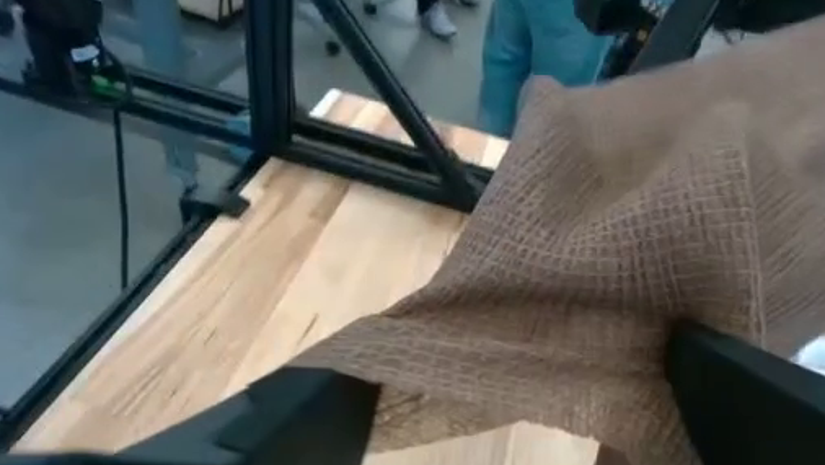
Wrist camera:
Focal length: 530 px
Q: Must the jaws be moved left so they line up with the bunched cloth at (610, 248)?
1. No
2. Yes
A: 1. No
